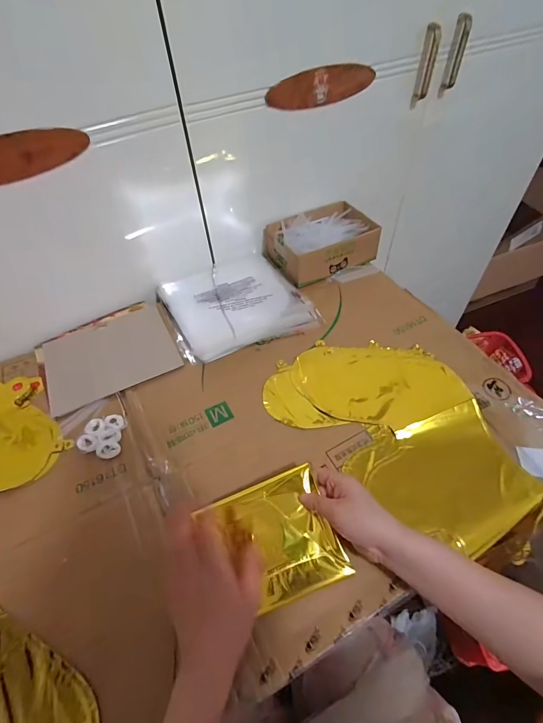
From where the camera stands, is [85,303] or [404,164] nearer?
[85,303]

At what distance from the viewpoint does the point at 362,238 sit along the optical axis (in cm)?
66.6

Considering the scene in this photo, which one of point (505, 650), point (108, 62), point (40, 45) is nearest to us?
point (505, 650)

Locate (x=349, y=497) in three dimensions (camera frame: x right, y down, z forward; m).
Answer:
(0.083, 0.144, 0.381)

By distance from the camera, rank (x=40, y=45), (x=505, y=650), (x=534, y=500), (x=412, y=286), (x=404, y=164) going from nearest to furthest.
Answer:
(x=505, y=650), (x=534, y=500), (x=40, y=45), (x=404, y=164), (x=412, y=286)

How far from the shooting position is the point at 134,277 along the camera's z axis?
704 millimetres

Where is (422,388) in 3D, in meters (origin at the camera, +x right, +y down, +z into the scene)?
(0.217, 0.038, 0.517)

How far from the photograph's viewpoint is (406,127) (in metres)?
0.714

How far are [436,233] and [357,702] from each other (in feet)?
4.625

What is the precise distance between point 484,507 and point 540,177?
1609mm

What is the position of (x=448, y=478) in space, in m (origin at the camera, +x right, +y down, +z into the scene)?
(0.223, 0.147, 0.451)

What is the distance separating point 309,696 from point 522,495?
37.4 cm

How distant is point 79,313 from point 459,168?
1.244 metres

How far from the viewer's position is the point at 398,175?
2.533 feet

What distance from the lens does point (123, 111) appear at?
63.5 cm

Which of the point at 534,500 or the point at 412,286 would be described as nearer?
the point at 534,500

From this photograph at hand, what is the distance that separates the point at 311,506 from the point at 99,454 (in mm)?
287

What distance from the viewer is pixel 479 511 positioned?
1.424ft

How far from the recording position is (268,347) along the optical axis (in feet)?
1.963

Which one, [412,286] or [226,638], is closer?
[226,638]

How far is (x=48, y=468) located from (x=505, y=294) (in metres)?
2.075

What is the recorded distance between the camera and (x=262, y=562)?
38.0 centimetres

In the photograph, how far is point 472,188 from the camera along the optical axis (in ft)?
3.896
